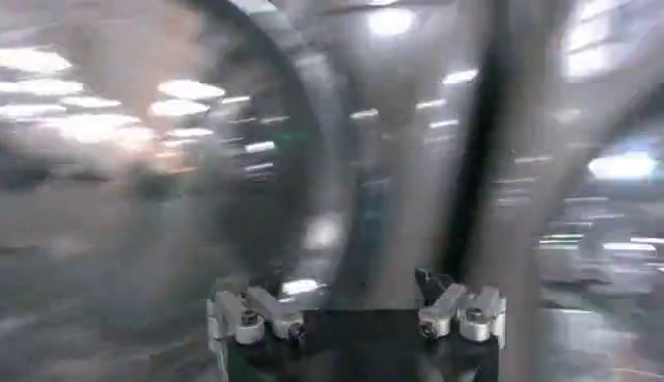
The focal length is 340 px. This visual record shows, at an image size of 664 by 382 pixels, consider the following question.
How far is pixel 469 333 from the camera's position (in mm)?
137

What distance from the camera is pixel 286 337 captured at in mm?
133
